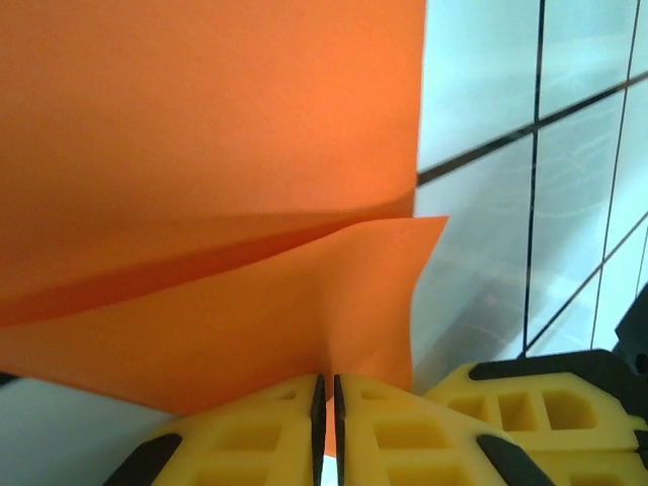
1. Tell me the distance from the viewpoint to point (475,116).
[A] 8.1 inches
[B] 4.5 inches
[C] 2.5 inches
B
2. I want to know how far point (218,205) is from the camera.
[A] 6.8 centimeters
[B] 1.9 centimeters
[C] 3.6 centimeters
A
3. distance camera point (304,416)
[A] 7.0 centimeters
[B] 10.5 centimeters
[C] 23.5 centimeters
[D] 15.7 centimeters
A
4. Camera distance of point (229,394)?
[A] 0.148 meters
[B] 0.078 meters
B
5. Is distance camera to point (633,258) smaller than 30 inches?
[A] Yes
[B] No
A
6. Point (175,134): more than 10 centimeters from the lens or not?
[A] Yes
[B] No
B
